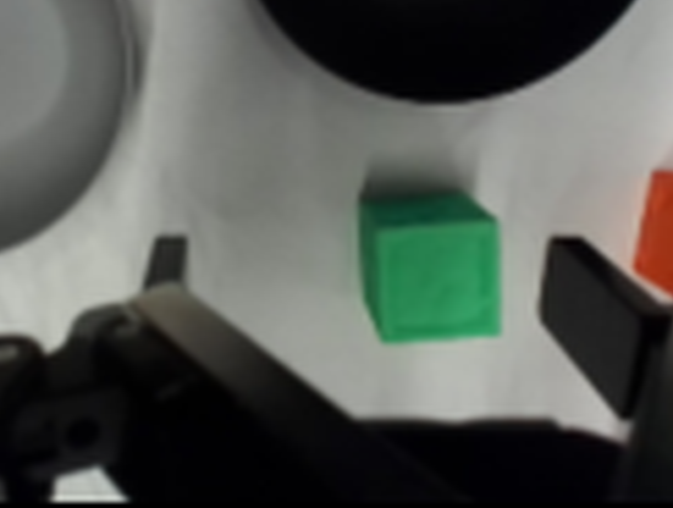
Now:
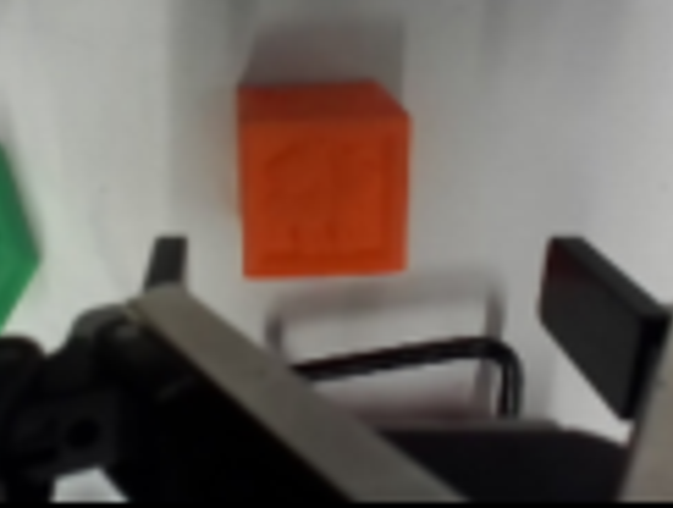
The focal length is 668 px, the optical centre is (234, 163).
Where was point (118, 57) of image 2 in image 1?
[566, 136]
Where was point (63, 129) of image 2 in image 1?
[511, 184]
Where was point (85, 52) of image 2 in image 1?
[544, 129]
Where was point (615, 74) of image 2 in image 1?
out of view
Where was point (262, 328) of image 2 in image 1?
hidden
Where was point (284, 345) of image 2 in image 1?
hidden
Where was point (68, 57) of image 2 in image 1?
[530, 132]
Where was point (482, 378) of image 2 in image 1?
out of view
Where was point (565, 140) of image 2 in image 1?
out of view
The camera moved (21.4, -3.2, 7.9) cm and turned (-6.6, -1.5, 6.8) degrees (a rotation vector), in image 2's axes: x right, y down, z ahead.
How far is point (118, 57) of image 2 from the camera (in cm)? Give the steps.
Match in image 1: (566, 136)
Lens distortion: small
Without the rotation = (566, 136) rotated by (6.6, 1.5, -6.8) degrees = (583, 16)
Shift in x = 583 - 118 = 465 px
Pixels from centre = 583 - 234 = 349 px
Depth = (focal length × move right - pixels from centre × move ahead) / shift = (668 × 21.4 - 349 × 7.9) / 465 = (14295.2 - 2757.1) / 465 = 11538.1 / 465 = 24.8 cm
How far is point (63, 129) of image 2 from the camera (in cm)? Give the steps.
Match in image 1: (511, 184)
Lens distortion: small
Without the rotation = (511, 184) rotated by (6.6, 1.5, -6.8) degrees = (529, 72)
Shift in x = 529 - 63 = 466 px
Pixels from centre = 529 - 234 = 295 px
Depth = (focal length × move right - pixels from centre × move ahead) / shift = (668 × 21.4 - 295 × 7.9) / 466 = (14295.2 - 2330.5) / 466 = 11964.7 / 466 = 25.7 cm
